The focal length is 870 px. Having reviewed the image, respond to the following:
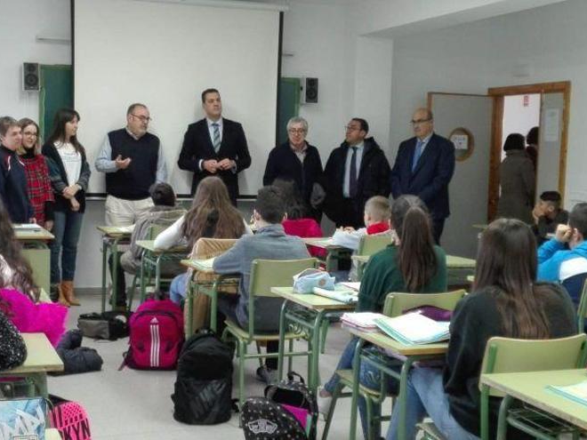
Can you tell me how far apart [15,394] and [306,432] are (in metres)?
1.32

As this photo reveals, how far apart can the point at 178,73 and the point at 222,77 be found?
0.45 m

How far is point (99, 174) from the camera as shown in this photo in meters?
8.08

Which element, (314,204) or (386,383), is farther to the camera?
(314,204)

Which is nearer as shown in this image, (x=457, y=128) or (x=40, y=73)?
(x=40, y=73)

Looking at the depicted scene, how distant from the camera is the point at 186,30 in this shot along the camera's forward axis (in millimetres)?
8277

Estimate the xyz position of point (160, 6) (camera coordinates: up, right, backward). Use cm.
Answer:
(202, -126, -816)

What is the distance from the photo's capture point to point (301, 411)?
3.72m

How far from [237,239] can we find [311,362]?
1.28 metres

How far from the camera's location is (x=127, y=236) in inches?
269

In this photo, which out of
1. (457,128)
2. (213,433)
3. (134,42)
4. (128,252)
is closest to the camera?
(213,433)

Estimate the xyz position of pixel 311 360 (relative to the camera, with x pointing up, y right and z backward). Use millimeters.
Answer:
(-683, 88, -4226)

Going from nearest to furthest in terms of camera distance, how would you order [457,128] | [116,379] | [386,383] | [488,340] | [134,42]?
[488,340], [386,383], [116,379], [134,42], [457,128]

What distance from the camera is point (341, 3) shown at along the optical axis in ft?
29.2

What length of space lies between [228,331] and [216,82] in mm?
3861

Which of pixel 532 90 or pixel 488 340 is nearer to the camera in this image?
pixel 488 340

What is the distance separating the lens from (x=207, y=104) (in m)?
8.15

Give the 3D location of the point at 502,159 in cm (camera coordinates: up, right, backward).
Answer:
(68, 235, -987)

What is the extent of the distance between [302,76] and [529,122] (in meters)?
3.26

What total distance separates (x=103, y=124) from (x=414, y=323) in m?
5.48

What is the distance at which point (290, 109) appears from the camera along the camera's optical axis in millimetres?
8874

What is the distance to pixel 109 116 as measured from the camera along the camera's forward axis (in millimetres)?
8060

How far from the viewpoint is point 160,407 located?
4700 mm
